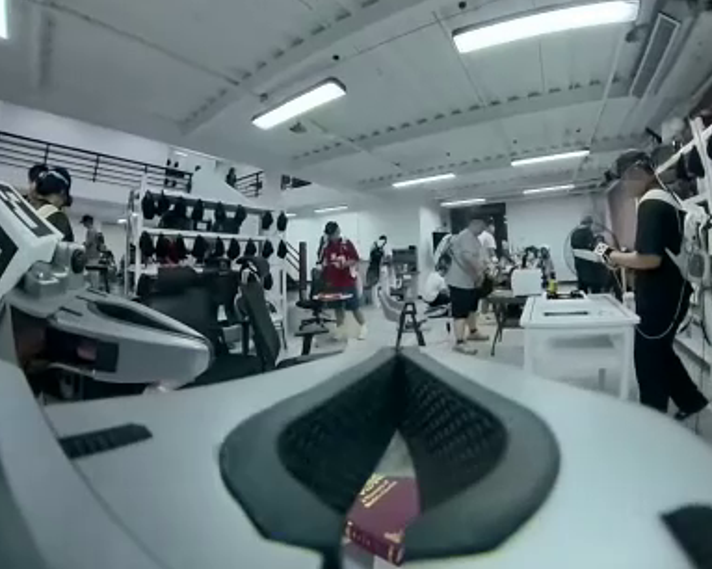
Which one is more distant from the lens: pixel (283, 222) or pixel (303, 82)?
pixel (283, 222)
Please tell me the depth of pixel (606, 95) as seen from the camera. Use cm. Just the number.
171
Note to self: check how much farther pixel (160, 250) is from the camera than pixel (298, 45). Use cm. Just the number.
105
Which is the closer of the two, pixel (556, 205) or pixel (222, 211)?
pixel (222, 211)
